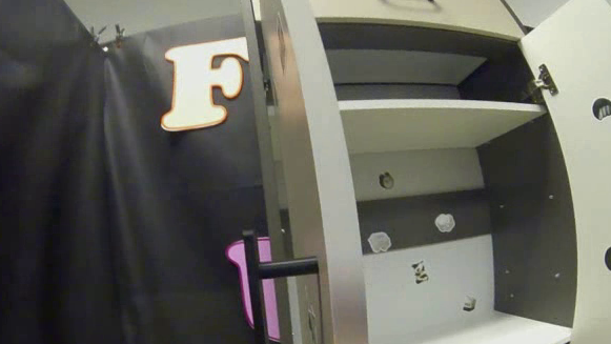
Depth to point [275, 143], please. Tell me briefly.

The image puts point [275, 143] at a depth of 38.5 cm.

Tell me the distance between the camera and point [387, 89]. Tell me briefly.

The distance between the lens and point [387, 89] is 74.0 cm.

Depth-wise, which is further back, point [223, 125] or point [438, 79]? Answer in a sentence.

Checking point [223, 125] against point [438, 79], the farther from the camera turns out to be point [223, 125].

